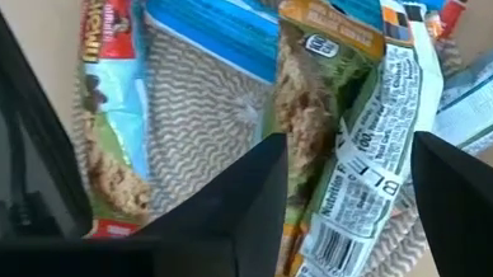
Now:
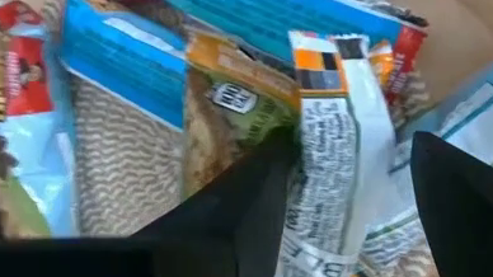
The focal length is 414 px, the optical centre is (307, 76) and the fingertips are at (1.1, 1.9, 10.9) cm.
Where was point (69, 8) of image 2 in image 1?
out of view
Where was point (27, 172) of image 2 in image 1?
[113, 108]
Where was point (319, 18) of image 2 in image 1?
out of view
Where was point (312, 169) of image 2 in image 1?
[388, 100]
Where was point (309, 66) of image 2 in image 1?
[390, 20]
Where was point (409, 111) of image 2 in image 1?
[445, 72]
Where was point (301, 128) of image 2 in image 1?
[384, 67]
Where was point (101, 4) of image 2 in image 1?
out of view
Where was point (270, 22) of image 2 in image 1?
out of view
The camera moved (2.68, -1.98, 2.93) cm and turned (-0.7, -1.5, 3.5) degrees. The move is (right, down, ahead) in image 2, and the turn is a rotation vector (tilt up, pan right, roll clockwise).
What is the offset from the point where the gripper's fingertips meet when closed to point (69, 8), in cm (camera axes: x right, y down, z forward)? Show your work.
In image 1: out of view, so can't triangulate
Depth ≈ 15.6 cm
Right of the camera = (x - centre x) * depth / focal length = (69 - 307) * 15.6 / 414 = -9.0 cm
Down from the camera = (y - centre y) * depth / focal length = (8 - 76) * 15.6 / 414 = -2.6 cm
From the fingertips = (right, down, depth) - fingertips = (-9.0, -2.6, 15.6) - (1.1, 1.9, 10.9) = (-10.1, -4.5, 4.7) cm
Would closing now pinch that exact spot? no
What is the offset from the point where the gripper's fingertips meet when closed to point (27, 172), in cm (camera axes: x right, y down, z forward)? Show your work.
In image 1: (113, 108)
Lens distortion: small
Without the rotation = (113, 108) rotated by (0.7, 1.5, -3.5) degrees = (128, 114)
Disparity in x = 128 - 27 = 101 px
Pixels from centre = 128 - 307 = -179 px
Depth = (focal length * move right - pixels from centre * move ahead) / disparity = (414 * 2.68 - (-179) * 2.93) / 101 = (1109.52 - (-524.47)) / 101 = 1633.99 / 101 = 16.2 cm
Right of the camera = (x - centre x) * depth / focal length = (27 - 307) * 16.2 / 414 = -11.0 cm
Down from the camera = (y - centre y) * depth / focal length = (172 - 76) * 16.2 / 414 = 3.8 cm
From the fingertips = (right, down, depth) - fingertips = (-11.0, 3.8, 16.2) - (1.1, 1.9, 10.9) = (-12.1, 1.9, 5.3) cm
Would closing now pinch that exact spot? no
